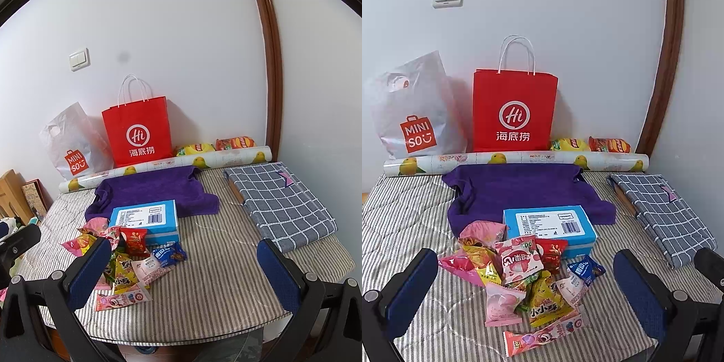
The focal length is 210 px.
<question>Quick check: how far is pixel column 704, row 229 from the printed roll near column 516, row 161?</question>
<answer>Roughly 0.583 m.</answer>
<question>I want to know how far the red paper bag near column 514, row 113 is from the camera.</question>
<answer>Somewhere near 0.556 m.</answer>
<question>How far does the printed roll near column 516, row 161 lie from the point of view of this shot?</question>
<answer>Depth: 0.574 m.</answer>
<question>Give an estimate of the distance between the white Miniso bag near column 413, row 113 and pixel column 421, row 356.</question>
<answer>Roughly 0.519 m in a straight line.</answer>
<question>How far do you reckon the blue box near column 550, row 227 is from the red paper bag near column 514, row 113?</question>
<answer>Estimated: 0.342 m.</answer>
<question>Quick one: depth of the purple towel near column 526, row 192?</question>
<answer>Maybe 0.523 m.</answer>
